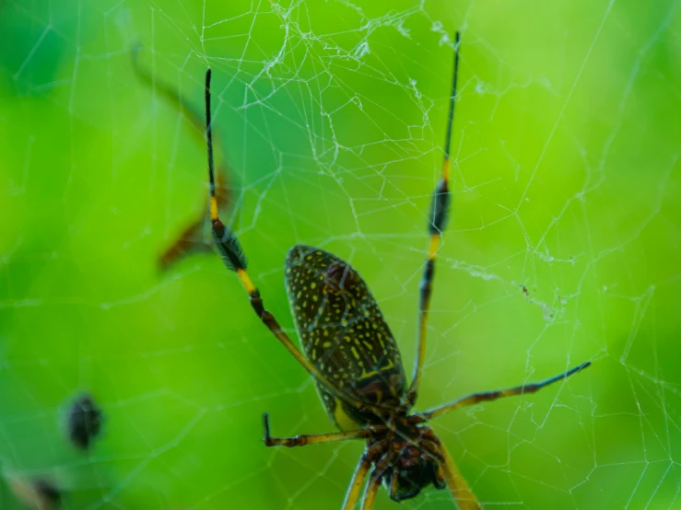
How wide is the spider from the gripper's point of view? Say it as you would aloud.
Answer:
Two inches
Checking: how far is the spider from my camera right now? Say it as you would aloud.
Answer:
Five inches
